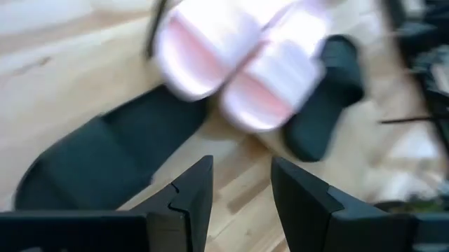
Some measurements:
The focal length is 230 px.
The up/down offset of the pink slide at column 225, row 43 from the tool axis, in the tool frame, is 58 mm up.
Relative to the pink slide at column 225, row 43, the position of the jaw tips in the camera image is lower.
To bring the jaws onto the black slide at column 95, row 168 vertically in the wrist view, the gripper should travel 65 mm down.
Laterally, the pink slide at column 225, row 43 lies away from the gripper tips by 11 mm to the left.
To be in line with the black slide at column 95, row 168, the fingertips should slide 147 mm to the left.
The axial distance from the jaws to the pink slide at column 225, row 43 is 175 mm.
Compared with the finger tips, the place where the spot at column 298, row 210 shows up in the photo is lower.
